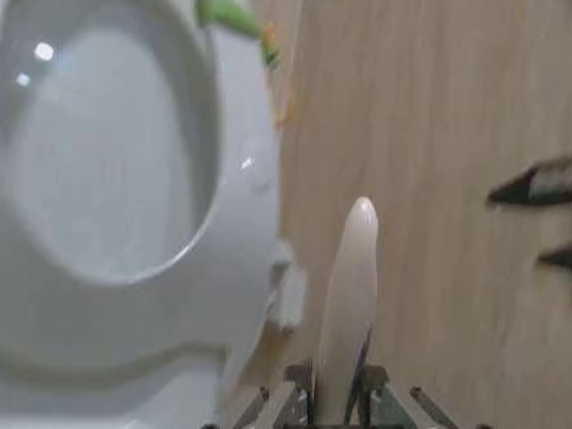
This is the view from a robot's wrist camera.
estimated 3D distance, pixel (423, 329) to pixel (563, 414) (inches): 8.8
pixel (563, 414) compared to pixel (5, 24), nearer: pixel (5, 24)
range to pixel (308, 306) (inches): 34.9
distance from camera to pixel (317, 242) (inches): 34.9
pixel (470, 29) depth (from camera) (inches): 29.3
